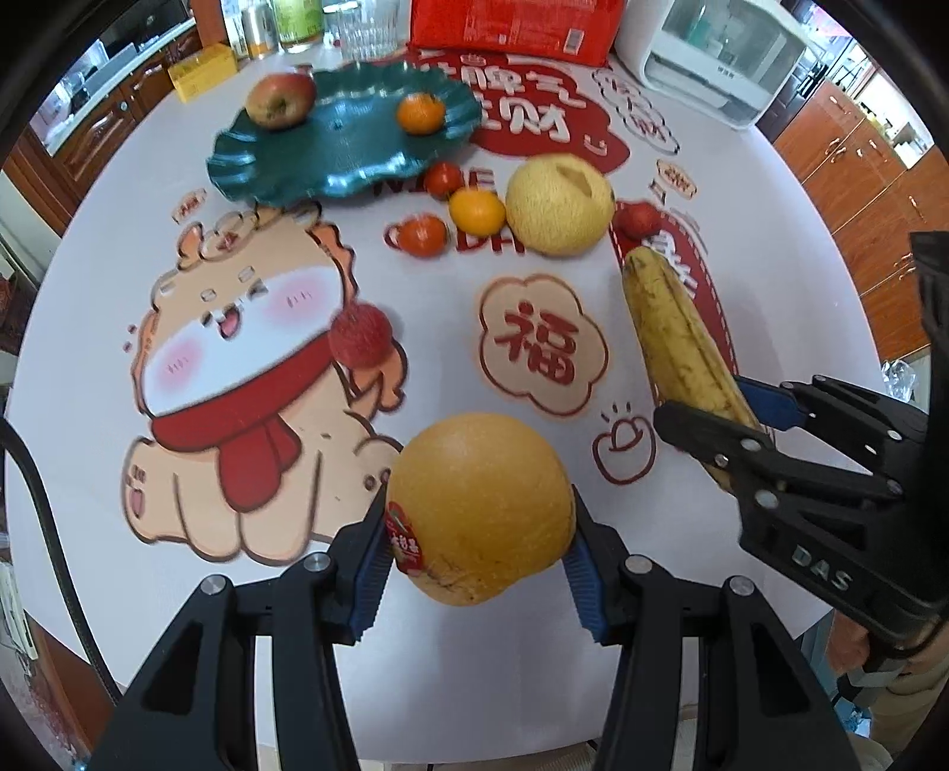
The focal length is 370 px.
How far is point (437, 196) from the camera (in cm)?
22.0
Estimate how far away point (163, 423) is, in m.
0.170
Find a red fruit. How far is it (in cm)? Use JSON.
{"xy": [360, 330], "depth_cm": 17.2}
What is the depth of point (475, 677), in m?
0.158
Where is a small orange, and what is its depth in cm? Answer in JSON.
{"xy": [420, 113], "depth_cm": 21.9}
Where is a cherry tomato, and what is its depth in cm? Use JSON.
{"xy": [443, 178], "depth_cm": 21.2}
